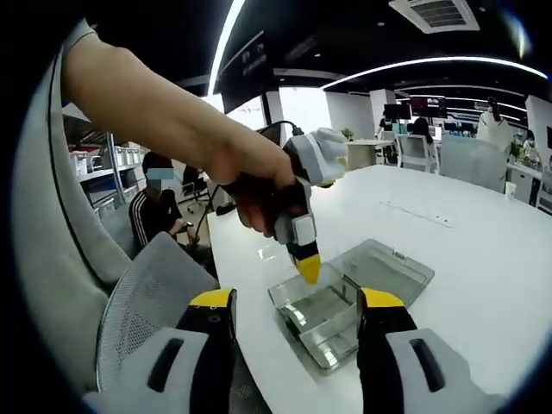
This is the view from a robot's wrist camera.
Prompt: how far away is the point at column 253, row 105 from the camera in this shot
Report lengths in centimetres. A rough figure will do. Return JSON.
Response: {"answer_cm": 372}

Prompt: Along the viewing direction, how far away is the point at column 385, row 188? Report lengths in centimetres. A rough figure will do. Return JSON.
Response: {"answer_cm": 74}

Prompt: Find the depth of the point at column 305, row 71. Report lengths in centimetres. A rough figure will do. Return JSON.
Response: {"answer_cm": 347}

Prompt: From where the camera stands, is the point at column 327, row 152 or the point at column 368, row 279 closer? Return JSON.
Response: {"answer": "point at column 327, row 152"}

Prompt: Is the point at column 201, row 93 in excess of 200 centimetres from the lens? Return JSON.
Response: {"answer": true}

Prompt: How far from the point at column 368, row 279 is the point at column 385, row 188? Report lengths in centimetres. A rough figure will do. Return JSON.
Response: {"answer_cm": 59}

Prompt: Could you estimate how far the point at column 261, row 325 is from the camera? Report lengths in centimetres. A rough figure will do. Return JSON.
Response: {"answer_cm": 25}

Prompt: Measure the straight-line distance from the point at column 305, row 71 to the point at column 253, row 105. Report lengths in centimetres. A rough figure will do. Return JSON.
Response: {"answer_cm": 157}

